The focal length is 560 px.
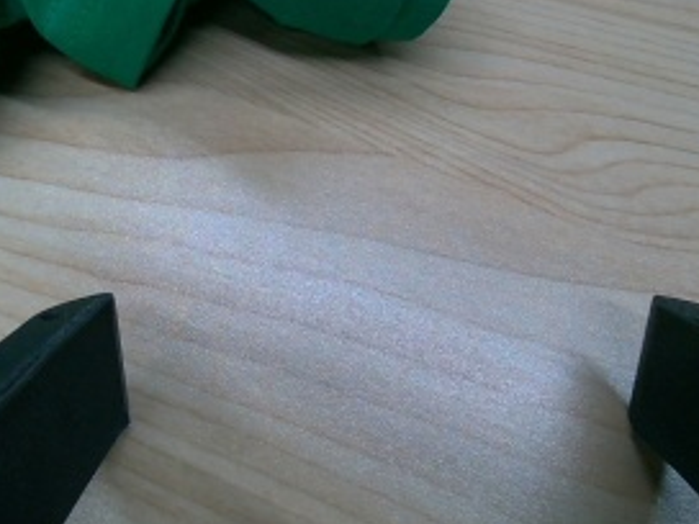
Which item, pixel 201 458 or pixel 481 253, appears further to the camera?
pixel 481 253

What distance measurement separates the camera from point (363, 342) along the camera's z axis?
10.3 centimetres

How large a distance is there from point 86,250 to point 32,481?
0.197ft

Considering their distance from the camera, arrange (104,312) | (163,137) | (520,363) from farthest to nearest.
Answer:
(163,137) → (520,363) → (104,312)

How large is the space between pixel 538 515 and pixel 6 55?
0.157 m

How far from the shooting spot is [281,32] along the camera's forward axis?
14.4cm

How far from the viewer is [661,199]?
4.80 inches

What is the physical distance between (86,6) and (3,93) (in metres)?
0.033

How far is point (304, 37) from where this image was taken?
14.3cm

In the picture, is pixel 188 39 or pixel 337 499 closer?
pixel 337 499

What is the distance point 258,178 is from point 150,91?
0.124 ft

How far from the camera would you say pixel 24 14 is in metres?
0.123

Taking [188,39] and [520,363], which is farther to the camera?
[188,39]

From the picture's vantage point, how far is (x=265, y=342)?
103 mm

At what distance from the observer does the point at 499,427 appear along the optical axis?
97 millimetres

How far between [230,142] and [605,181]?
8.3 centimetres

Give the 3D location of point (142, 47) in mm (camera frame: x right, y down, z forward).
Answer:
(-47, -48, 125)

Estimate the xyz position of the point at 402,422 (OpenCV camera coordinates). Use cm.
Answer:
(0.9, 2.8, 9.6)

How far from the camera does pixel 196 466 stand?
0.092 meters

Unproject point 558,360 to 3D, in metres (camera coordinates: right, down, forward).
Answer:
(0.038, 0.018, 0.103)

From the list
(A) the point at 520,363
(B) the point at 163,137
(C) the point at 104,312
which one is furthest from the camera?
(B) the point at 163,137

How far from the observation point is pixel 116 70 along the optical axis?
12.8 cm

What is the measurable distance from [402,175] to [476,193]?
0.016 metres
